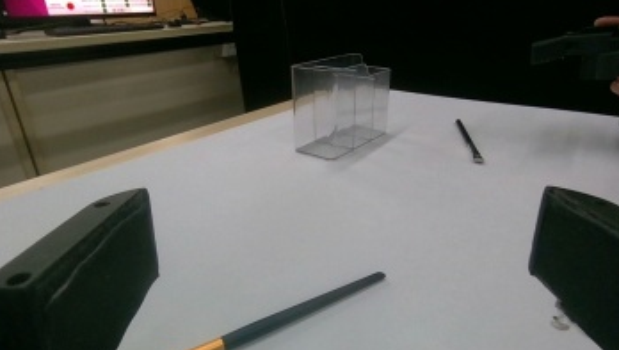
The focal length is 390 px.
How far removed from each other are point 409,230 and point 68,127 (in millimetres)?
1473

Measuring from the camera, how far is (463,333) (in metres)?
0.21

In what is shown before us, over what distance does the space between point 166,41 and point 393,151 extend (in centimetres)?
103.9

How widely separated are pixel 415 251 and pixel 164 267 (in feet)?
0.58

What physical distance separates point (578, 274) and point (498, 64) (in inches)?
38.48

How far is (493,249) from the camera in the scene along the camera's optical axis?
11.04 inches

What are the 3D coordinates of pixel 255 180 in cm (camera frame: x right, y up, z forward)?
(-5.6, -0.6, 39.8)

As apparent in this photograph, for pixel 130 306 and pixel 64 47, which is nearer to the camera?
pixel 130 306

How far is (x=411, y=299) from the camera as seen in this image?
0.23m

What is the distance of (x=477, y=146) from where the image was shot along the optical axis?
18.60 inches

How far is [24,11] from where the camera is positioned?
1.46m

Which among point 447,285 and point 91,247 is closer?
point 91,247

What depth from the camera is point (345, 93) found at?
42.0 cm

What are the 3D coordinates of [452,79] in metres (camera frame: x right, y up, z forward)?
(0.374, 0.251, 1.013)

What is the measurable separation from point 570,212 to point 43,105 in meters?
1.59

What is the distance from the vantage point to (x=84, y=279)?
0.06 metres

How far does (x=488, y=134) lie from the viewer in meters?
0.51

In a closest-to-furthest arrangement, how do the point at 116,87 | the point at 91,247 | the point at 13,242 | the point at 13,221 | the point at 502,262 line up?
the point at 91,247
the point at 502,262
the point at 13,242
the point at 13,221
the point at 116,87

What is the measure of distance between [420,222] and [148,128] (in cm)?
154.2

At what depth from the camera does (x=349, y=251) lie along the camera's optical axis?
28.1 centimetres

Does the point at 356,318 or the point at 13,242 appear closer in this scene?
the point at 356,318

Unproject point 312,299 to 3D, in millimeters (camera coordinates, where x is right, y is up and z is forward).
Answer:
(1, -74, 228)

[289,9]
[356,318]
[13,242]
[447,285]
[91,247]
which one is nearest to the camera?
[91,247]
